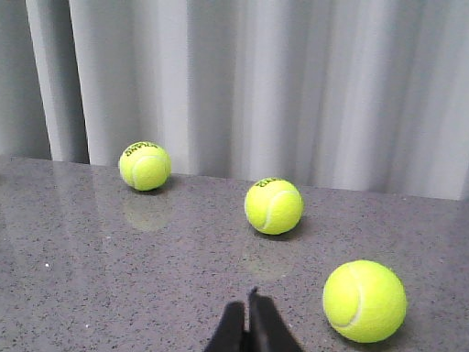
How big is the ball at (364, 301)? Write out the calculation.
True size ≈ 6.6 cm
Endpoints: (322, 301), (407, 301)
Apparent size = 407 - 322 = 85 px
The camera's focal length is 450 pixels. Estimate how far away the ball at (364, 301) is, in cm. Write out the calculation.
Depth = focal length * true size / apparent size = 450 * 6.6 / 85 = 34.9 cm
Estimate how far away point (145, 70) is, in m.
0.658
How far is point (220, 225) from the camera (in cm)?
55.3
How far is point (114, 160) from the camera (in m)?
0.716
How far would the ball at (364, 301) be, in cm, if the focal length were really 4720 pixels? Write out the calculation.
Depth = focal length * true size / apparent size = 4720 * 6.6 / 85 = 366.5 cm
